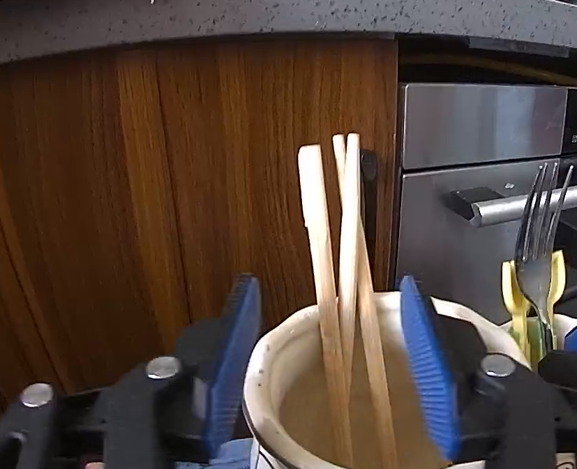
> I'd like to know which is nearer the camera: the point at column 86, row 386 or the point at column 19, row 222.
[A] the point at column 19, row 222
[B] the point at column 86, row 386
[A] the point at column 19, row 222
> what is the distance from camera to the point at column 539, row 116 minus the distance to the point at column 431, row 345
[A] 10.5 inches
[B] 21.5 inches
[A] 10.5 inches
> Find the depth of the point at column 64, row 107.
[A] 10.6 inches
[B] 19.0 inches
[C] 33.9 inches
[A] 10.6 inches
